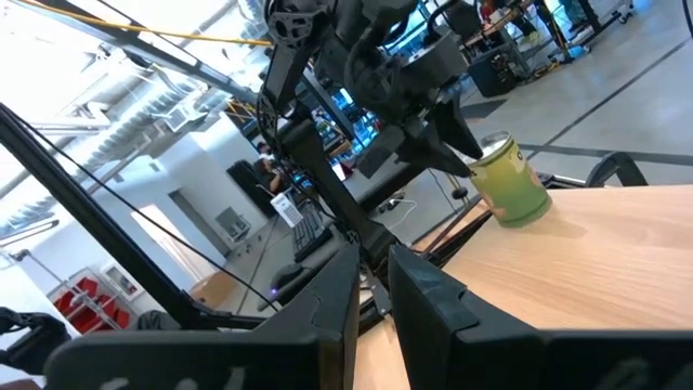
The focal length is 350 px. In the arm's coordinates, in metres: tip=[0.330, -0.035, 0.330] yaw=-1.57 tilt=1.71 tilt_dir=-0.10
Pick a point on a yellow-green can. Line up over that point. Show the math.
Yellow-green can: pixel (509, 178)
Where the gripper would land: below the picture
Offset right in the picture ≈ 0.135 m
Offset up in the picture ≈ 0.297 m
Picture right, in the arm's axes = (cos(yaw), sin(yaw)) = (cos(-1.57), sin(-1.57)) = (0.001, -1.000)
Picture up, in the arm's axes = (-sin(yaw), cos(yaw)) = (1.000, 0.001)
Move = offset right * picture right + offset up * picture up = 0.135 * (0.001, -1.000) + 0.297 * (1.000, 0.001) = (0.297, -0.135) m
Goal = tip + move = (0.330, -0.035) + (0.297, -0.135) = (0.627, -0.170) m
Length of the move = sqrt(0.297^2 + (-0.135)^2) = 0.326 m
Lined up before the move (within 0.02 m)? 0.326 >= 0.02, so no
